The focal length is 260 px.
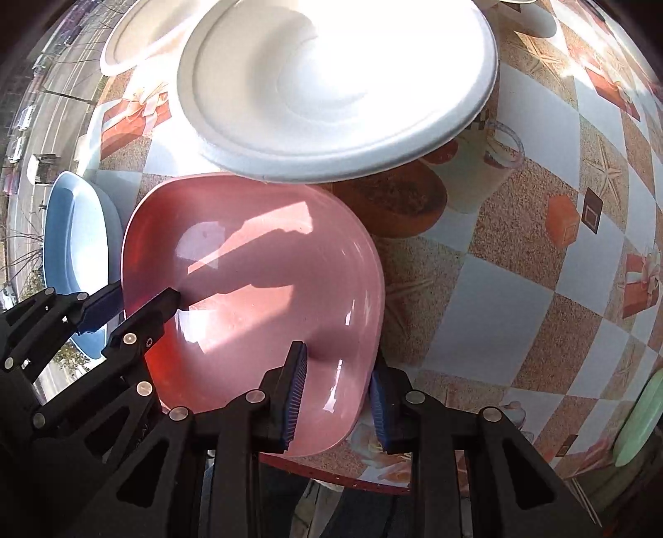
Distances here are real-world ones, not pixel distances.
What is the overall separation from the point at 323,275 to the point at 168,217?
9.2 centimetres

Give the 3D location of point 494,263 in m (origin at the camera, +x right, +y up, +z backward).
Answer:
(0.085, 0.010, -0.115)

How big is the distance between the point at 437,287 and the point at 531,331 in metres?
0.073

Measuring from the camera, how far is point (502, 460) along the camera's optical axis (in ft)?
0.134

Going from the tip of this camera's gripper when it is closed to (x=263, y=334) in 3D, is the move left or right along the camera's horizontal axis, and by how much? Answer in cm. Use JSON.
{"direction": "left", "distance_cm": 3.7}

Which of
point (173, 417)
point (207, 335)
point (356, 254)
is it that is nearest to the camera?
point (173, 417)

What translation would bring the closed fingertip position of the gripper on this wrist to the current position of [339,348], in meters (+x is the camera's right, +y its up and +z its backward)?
(0.002, 0.005, 0.009)

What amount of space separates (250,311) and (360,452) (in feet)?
0.453

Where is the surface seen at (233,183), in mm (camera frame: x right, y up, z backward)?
(-45, 44, -103)

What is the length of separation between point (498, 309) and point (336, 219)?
0.101 m

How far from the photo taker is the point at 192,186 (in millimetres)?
105

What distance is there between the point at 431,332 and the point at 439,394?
0.045 m

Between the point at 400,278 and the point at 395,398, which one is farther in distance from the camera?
the point at 400,278

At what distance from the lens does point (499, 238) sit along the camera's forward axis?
0.366 feet

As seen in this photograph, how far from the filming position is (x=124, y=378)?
7.6cm

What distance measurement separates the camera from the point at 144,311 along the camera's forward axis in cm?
10.3

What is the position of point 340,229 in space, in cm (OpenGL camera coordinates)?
(0.3, 2.1, -10.3)

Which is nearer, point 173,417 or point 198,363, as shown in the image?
point 173,417

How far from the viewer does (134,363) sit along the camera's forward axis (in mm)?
80

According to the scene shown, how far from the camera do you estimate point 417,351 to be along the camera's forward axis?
5.22 inches

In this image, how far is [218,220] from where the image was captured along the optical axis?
119 millimetres

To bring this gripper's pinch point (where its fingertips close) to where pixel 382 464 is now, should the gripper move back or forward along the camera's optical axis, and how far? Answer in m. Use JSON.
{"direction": "forward", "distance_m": 0.035}

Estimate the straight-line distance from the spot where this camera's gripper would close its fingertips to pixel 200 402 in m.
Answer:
0.091

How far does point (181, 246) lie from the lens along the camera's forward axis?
0.422ft

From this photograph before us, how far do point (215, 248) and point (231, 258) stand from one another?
0.47 inches

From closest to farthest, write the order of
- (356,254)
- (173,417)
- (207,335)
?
(173,417) → (356,254) → (207,335)

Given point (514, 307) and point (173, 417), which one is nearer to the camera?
point (173, 417)
